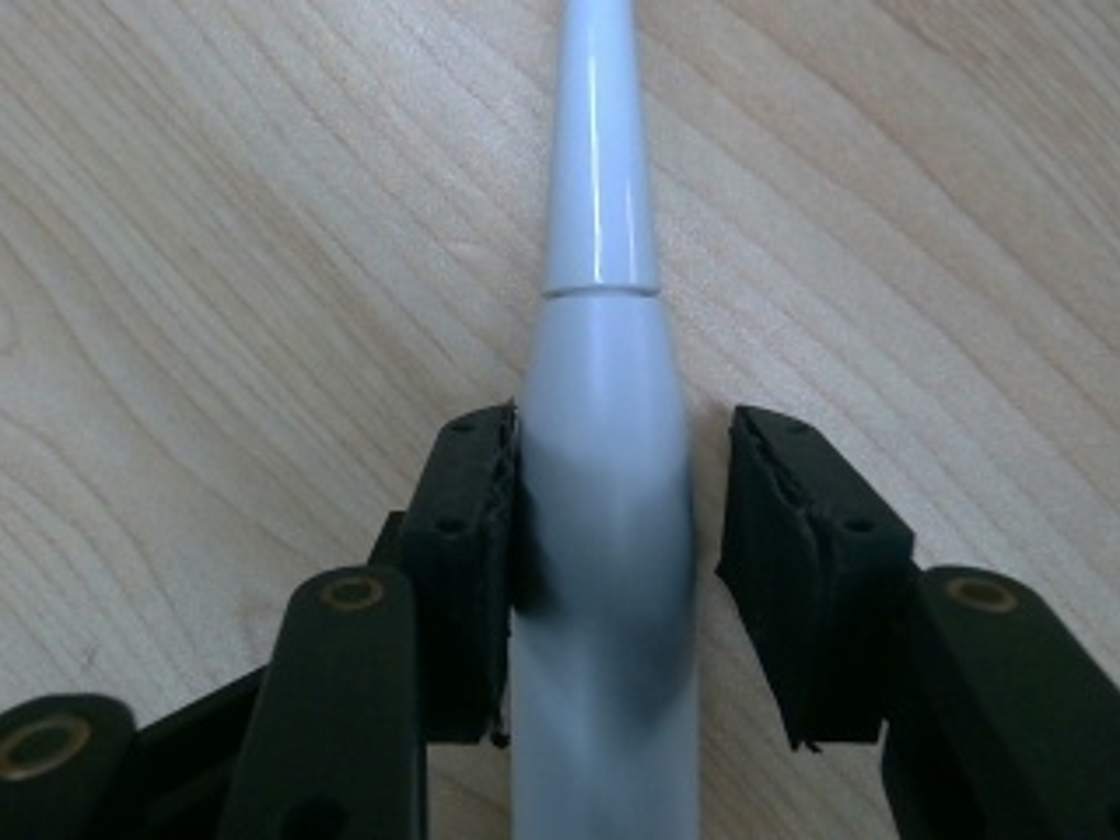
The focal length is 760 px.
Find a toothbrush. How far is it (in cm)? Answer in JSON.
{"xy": [603, 701], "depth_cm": 8.3}
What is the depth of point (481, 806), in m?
0.114
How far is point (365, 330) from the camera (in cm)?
11.2
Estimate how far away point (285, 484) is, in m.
0.113
